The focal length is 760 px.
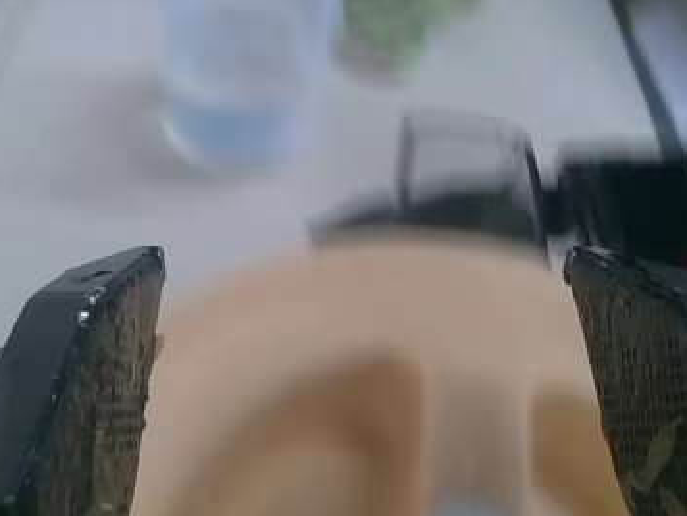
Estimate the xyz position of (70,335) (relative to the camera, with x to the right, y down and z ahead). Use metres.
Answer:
(-0.025, 0.007, 0.069)

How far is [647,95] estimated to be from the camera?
0.496 meters

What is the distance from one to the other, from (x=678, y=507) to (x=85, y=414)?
58 millimetres

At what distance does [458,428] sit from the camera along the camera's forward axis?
0.398ft

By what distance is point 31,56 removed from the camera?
427 millimetres

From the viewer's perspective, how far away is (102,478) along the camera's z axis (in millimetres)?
74

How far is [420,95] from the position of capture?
0.456 metres

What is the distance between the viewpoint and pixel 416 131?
0.435m

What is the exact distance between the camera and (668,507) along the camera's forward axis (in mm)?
80

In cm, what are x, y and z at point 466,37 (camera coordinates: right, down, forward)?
(8.0, -14.6, 50.1)

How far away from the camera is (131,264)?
89 mm

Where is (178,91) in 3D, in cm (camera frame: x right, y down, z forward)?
(-9.4, -9.4, 42.1)

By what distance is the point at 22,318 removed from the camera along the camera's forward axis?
0.238 feet
